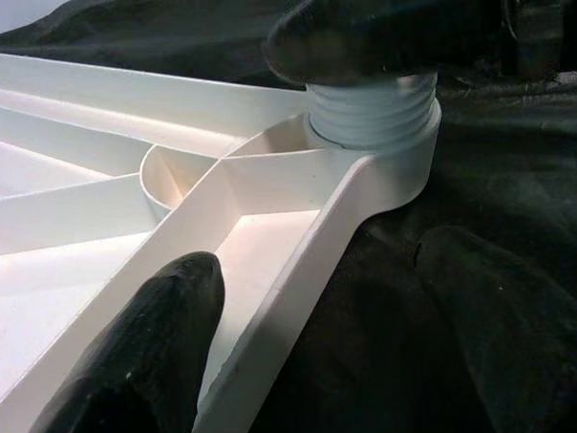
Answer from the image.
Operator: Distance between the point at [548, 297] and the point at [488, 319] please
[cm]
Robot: 1.2 cm.
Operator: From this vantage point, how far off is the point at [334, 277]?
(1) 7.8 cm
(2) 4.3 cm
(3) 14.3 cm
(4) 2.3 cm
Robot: 3
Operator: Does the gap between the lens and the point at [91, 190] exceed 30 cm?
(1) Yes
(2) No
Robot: 2
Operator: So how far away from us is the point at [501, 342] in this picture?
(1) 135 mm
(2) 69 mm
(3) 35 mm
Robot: 2
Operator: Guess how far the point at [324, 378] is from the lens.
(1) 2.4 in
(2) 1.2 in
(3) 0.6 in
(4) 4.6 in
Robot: 4
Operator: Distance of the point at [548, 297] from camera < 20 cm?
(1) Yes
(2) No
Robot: 1
